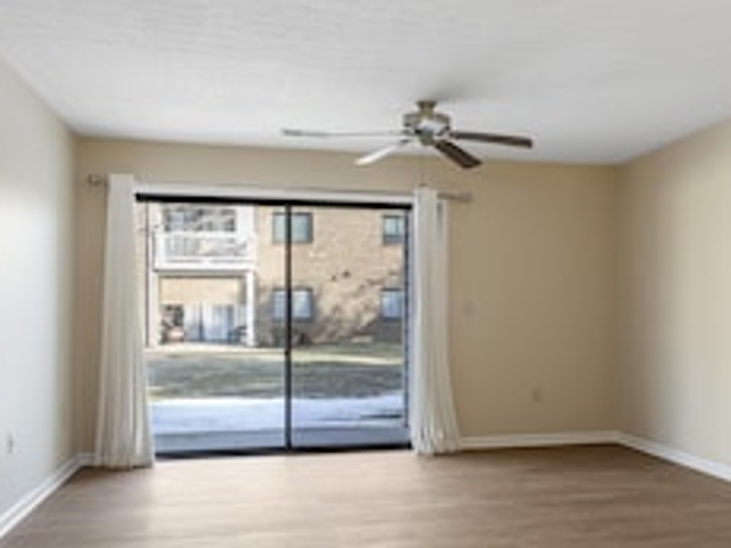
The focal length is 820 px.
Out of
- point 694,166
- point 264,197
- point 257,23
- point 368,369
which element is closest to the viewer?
point 257,23

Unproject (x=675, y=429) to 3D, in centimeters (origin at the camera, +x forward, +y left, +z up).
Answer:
(621, -251, -125)

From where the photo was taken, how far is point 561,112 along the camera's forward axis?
5485 mm

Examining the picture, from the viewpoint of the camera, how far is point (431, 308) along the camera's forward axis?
22.7 feet

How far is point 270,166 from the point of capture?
23.0 ft

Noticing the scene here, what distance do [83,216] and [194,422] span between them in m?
2.64

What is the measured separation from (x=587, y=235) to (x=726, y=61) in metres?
3.20

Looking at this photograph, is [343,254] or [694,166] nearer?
[694,166]

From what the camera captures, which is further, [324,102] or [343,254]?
[343,254]

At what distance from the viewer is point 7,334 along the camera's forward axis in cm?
483

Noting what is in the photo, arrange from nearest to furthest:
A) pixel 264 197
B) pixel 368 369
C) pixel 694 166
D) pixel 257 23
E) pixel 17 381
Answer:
pixel 257 23 → pixel 17 381 → pixel 694 166 → pixel 264 197 → pixel 368 369

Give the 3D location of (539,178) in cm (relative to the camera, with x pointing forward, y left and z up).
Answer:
(730, -162, 84)

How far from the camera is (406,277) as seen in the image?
7.39m

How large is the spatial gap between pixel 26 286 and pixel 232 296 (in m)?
2.58

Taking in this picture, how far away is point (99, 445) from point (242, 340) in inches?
59.4

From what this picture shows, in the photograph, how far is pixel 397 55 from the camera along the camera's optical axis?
172 inches

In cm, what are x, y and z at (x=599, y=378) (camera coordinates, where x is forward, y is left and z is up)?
(730, -220, -98)

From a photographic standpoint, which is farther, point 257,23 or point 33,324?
point 33,324

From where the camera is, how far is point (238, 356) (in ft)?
25.4

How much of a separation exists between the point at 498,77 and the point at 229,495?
3.11 meters

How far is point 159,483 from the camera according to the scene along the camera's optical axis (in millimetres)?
5944

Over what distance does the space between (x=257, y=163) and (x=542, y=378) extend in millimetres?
3061

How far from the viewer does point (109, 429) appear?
261 inches
